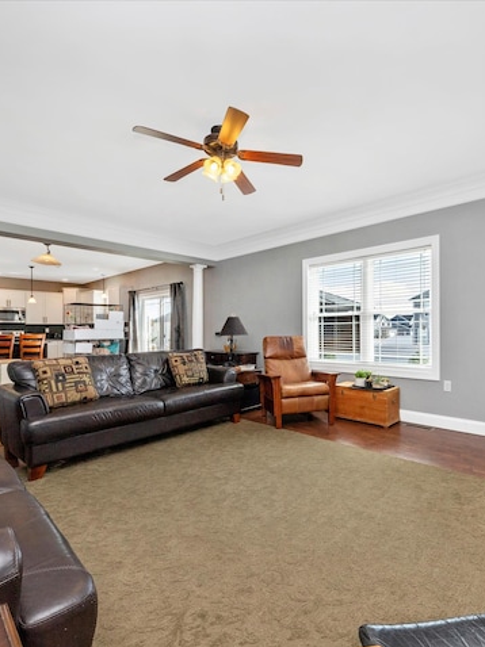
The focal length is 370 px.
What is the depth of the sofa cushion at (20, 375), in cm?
326.6
